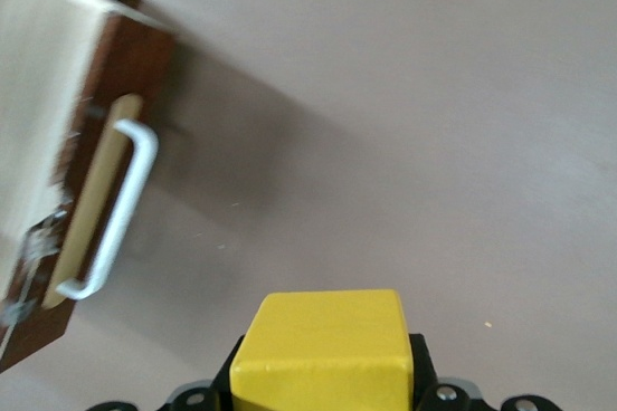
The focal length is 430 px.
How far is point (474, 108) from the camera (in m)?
0.440
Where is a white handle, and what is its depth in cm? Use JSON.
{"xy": [142, 136], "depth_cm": 34.6}
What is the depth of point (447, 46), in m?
0.436
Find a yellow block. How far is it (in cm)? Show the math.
Location: (321, 368)
Edges: (230, 376), (411, 376)
Size in the image = 411 - 230 = 181 px
Actual size ≈ 4.8 cm
Depth = focal length * actual size / size in the image = 430 * 4.8 / 181 = 11.4 cm
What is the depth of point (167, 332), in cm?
53.8
